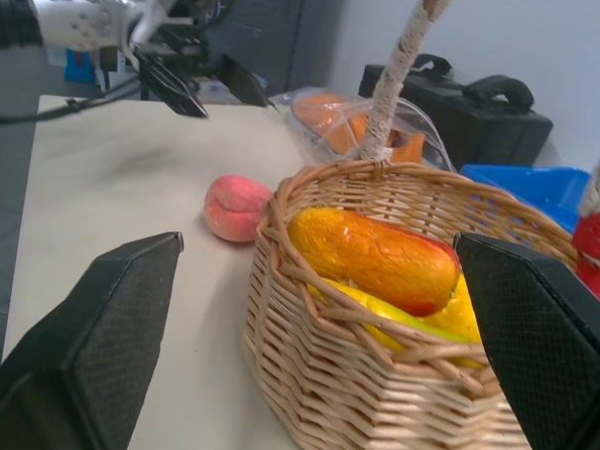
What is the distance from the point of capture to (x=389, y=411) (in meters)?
0.168

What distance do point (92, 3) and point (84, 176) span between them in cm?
17.3

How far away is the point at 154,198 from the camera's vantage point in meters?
0.406

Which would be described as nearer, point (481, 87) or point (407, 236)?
point (407, 236)

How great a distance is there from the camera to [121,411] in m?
0.065

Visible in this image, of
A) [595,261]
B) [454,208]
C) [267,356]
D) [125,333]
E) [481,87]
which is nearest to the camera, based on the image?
[125,333]

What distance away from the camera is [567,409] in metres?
0.062

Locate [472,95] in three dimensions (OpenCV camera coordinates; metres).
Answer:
(0.279, -0.211, 0.638)

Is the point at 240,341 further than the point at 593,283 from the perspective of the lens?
Yes

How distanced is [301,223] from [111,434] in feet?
0.607

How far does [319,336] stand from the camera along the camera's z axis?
0.170 metres

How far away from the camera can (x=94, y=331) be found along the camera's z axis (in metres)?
0.058

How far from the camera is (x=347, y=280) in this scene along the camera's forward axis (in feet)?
0.759

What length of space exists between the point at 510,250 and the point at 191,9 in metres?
0.330

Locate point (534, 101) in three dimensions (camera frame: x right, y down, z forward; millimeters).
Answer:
(438, -232, 733)

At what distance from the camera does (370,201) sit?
0.320m

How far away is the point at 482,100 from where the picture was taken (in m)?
0.634

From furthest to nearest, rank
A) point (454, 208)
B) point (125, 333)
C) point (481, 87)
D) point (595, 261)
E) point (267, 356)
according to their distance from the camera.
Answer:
point (481, 87)
point (454, 208)
point (267, 356)
point (595, 261)
point (125, 333)

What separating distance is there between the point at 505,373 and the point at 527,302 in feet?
0.053

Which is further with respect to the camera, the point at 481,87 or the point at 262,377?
the point at 481,87

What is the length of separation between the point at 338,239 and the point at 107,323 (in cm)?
18.1

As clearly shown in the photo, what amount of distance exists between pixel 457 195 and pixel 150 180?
0.315 meters

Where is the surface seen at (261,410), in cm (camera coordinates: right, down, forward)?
(-2.1, 10.3, 22.2)
